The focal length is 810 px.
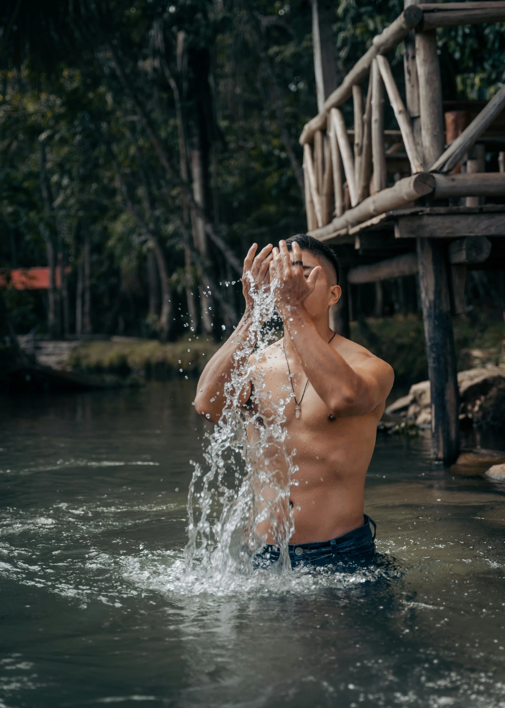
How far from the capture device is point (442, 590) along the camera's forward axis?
373cm

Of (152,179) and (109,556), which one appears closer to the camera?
(109,556)

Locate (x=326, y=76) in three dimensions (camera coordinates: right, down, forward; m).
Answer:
(1.02, -3.83, 11.14)

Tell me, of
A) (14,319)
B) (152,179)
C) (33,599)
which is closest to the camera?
(33,599)

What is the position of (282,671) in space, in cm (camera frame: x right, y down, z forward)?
(10, 111, 282)

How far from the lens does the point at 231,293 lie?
21.7 metres

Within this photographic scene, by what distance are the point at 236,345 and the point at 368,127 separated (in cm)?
470

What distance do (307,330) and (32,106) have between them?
21.1m

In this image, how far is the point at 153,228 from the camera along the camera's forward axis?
23391 millimetres

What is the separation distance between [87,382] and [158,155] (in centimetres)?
745

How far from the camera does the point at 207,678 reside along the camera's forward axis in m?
2.81

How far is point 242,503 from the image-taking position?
4.01 metres

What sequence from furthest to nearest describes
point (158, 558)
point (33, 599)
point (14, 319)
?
point (14, 319)
point (158, 558)
point (33, 599)

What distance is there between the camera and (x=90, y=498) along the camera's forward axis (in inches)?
256

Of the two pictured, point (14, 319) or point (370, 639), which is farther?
point (14, 319)

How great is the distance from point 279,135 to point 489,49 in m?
10.0

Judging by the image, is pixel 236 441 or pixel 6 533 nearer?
pixel 236 441

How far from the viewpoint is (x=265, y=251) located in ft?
10.6

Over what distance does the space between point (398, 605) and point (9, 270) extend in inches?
836

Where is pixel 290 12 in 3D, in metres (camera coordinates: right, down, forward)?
(0.87, -7.81, 18.50)

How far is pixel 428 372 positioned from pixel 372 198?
1.67m

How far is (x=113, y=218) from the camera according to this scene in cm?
2811

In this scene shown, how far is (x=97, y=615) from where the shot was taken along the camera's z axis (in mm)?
3494
